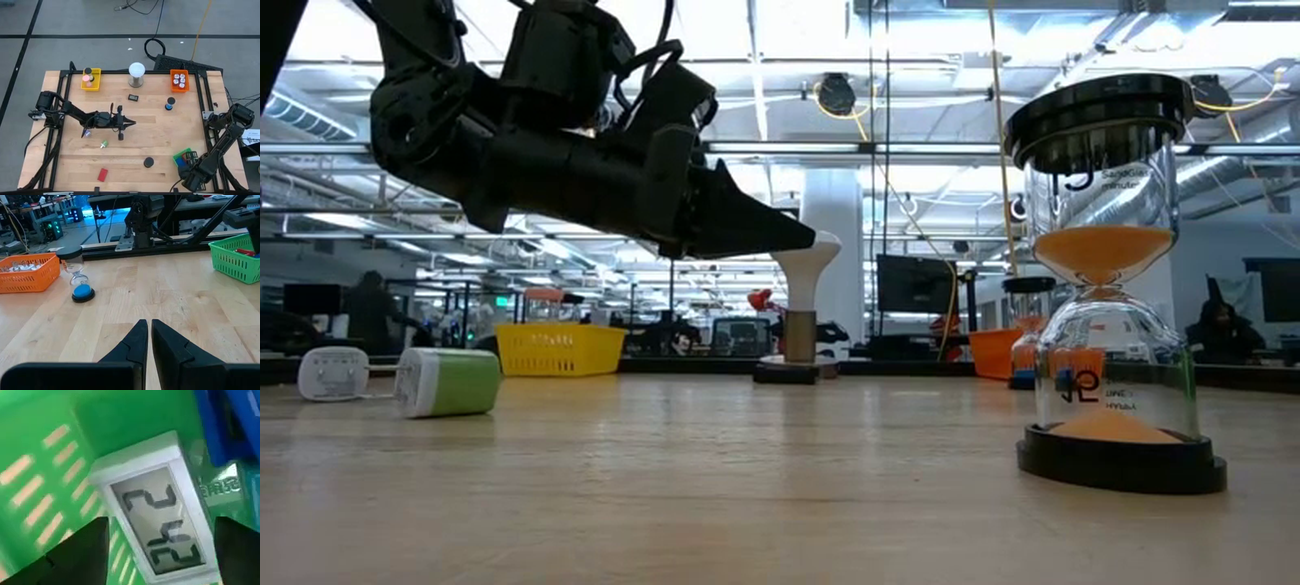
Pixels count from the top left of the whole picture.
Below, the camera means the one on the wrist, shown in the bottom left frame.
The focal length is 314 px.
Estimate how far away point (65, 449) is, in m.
0.106
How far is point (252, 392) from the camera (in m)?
0.076
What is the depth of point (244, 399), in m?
0.078
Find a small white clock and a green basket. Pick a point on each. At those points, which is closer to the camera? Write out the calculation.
Small white clock: at (153, 517), depth ≈ 11.2 cm
Green basket: at (13, 465), depth ≈ 7.9 cm
Comparison: 7.9 < 11.2
Closer to the camera: green basket
